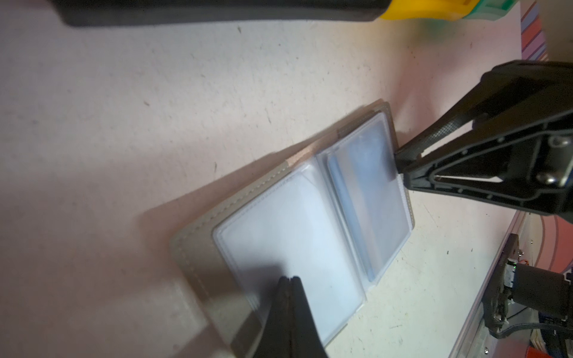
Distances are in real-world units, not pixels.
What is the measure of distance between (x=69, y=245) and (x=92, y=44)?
0.058 meters

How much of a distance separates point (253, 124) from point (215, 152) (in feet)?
0.068

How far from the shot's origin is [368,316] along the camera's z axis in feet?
0.484

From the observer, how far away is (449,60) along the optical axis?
0.214 metres

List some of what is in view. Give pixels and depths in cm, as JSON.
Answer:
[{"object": "blue card", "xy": [372, 198], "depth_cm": 13.5}]

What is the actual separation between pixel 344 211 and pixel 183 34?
4.34 inches

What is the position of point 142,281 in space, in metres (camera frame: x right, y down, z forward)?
(-0.052, 0.035, 0.072)

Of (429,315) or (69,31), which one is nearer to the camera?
(69,31)

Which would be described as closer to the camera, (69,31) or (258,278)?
(69,31)

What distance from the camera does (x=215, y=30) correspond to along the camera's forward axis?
0.079 meters

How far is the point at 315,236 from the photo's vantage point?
11.0 cm

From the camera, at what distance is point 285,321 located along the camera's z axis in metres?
0.069

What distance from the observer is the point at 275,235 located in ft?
0.316

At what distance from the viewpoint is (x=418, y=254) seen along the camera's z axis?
0.188 meters

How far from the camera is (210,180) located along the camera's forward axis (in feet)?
0.269

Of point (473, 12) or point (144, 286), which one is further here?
point (473, 12)

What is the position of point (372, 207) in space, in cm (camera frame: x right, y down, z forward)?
(5.8, 2.0, 13.6)

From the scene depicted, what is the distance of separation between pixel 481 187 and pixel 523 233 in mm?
550
